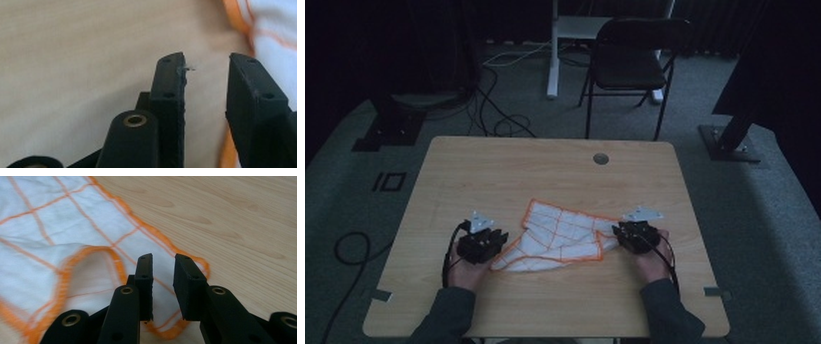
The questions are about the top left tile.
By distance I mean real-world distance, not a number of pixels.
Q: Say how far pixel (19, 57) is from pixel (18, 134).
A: They're about 0.042 metres apart.
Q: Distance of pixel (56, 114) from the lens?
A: 0.139 metres.
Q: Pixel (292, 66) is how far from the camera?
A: The camera is 0.150 metres from pixel (292, 66).
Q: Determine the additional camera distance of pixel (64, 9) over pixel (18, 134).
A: Depth difference is 0.034 metres.
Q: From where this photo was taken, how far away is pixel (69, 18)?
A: 0.166 metres or so.
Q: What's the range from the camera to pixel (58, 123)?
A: I'd estimate 0.137 metres.
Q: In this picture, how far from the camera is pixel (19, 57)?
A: Somewhere near 0.154 metres.
